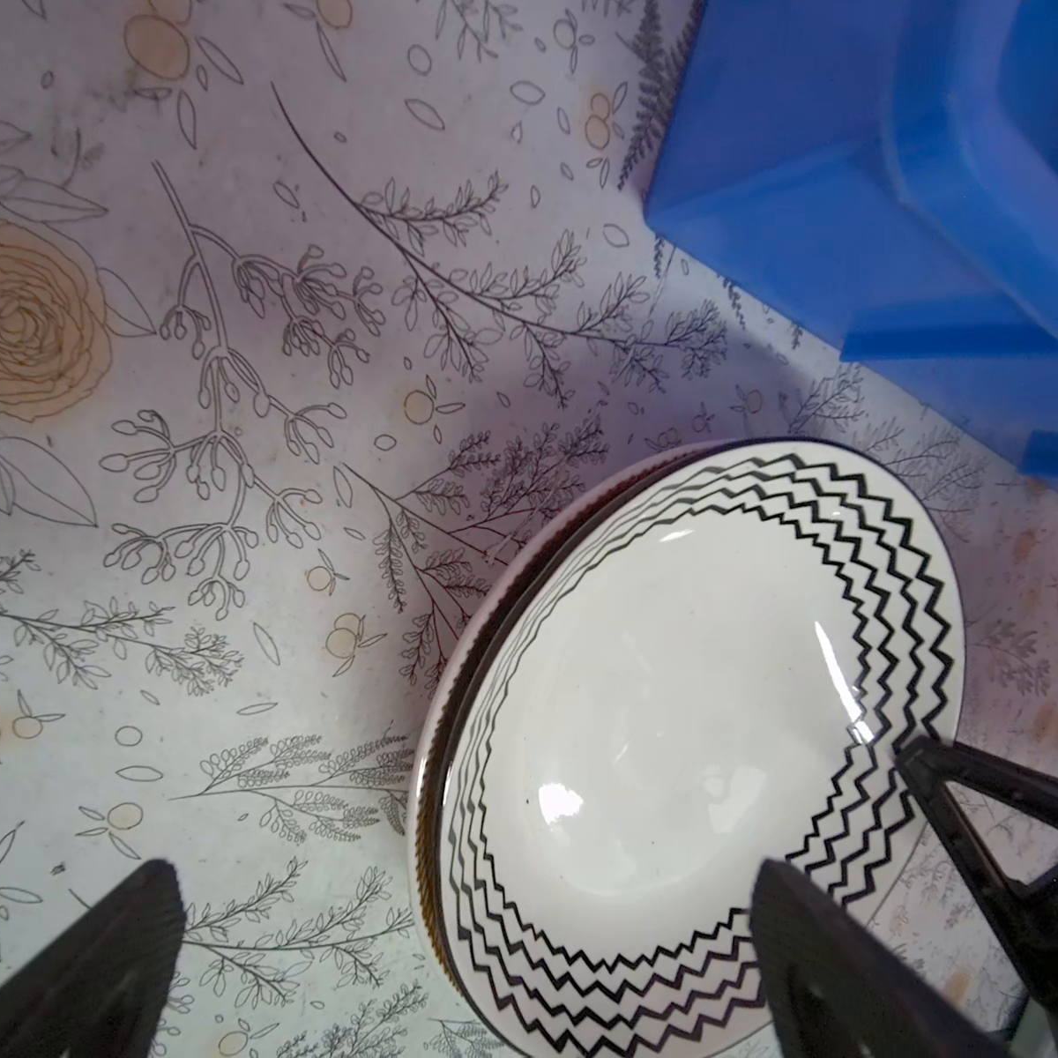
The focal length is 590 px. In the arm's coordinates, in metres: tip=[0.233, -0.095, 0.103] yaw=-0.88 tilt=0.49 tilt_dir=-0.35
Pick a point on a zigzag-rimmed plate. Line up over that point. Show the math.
Zigzag-rimmed plate: pixel (720, 659)
Where the gripper would land: (331, 663)
Offset right in the image: about 0.148 m
Offset up in the image: about -0.020 m
Image right, in the arm's axes = (cos(yaw), sin(yaw)) = (cos(-0.88), sin(-0.88)) = (0.637, -0.771)
Image up, in the arm's axes = (-sin(yaw), cos(yaw)) = (0.771, 0.637)
Move = offset right * image right + offset up * image up = 0.148 * (0.637, -0.771) + (-0.020) * (0.771, 0.637) = (0.079, -0.127) m
Goal = tip + move = (0.233, -0.095) + (0.079, -0.127) = (0.312, -0.222) m
Length of the move = sqrt(0.079^2 + (-0.127)^2) = 0.150 m
Lined up before moving (within 0.02 m)? 0.150 >= 0.02, so no
